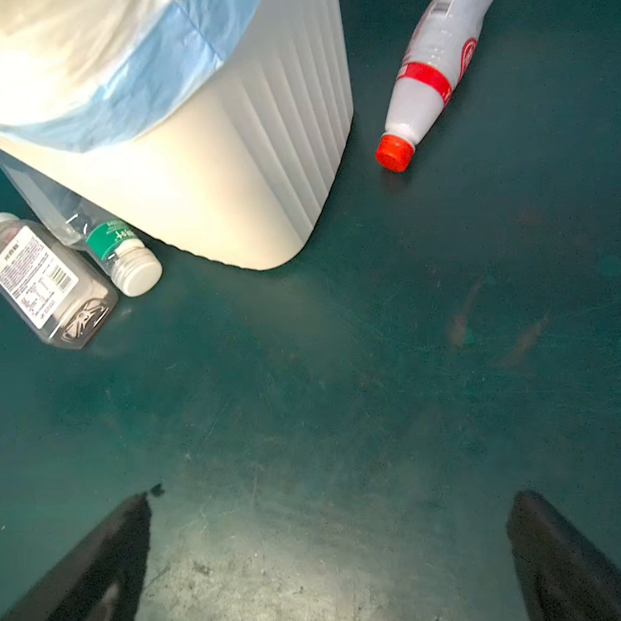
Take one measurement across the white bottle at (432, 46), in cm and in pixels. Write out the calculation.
Physical size ≈ 5.2 cm
Endpoints: (412, 37), (468, 64)
Size in the image = √((468 − 412)² + (64 − 37)²) = 62 px
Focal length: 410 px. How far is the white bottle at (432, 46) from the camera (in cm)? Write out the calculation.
Depth = focal length × physical size / size in the image = 410 × 5.2 / 62 = 34.4 cm
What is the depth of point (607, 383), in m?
0.290
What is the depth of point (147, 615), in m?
0.314
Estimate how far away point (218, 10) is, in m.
0.151
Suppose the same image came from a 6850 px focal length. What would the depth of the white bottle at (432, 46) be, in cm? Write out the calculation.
Depth = focal length × physical size / size in the image = 6850 × 5.2 / 62 = 574.5 cm
